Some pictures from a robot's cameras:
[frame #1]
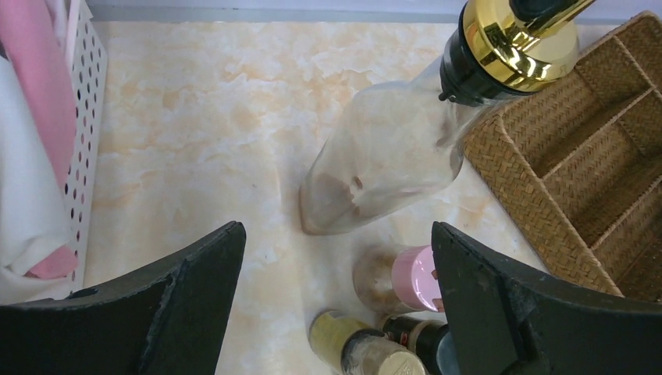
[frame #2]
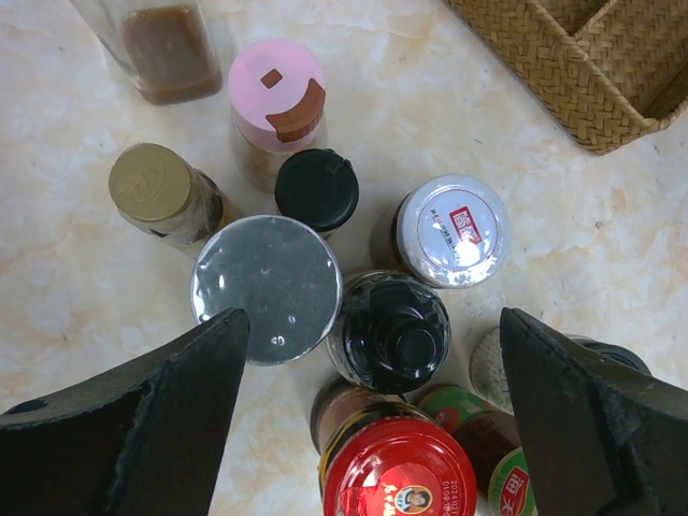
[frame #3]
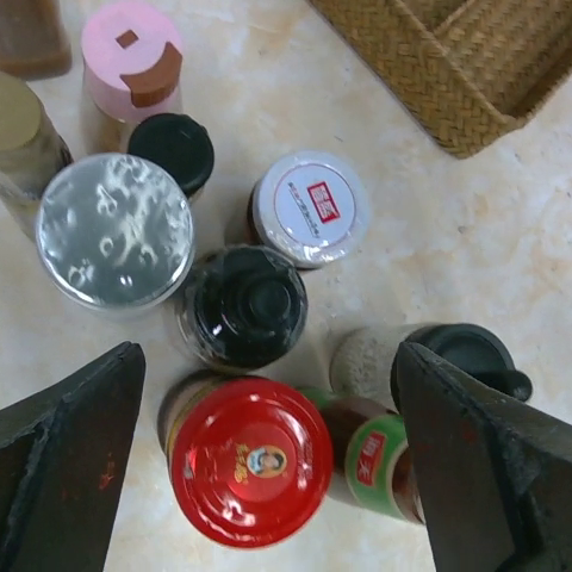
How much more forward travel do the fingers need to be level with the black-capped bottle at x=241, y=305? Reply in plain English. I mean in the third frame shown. Around 1.8 inches forward.
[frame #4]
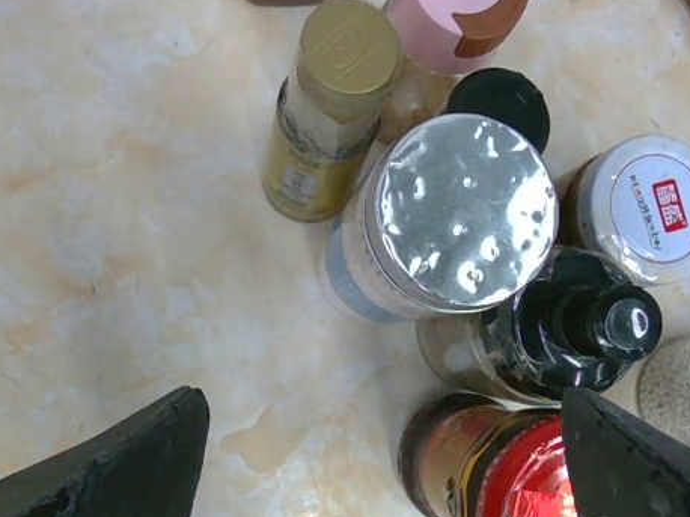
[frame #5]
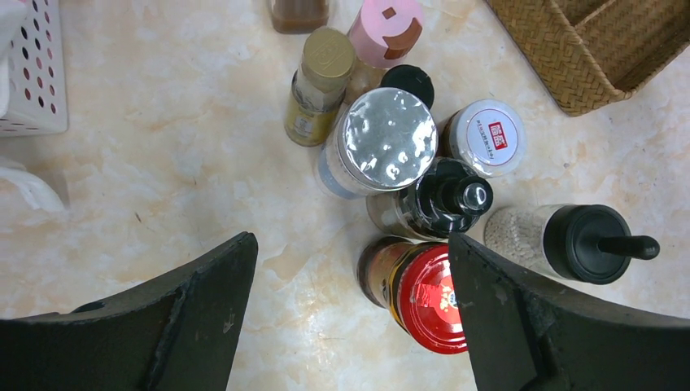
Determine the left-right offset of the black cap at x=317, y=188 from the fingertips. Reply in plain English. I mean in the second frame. Best guess: 1.0 inches left.
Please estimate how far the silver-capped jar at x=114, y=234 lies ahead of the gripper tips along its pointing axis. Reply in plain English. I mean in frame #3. Looks like 2.1 inches.
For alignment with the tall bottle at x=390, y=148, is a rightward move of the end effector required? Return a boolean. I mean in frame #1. true
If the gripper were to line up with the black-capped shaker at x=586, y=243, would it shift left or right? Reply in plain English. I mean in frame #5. Confirmed: right.
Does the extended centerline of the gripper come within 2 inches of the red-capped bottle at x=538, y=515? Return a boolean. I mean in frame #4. false
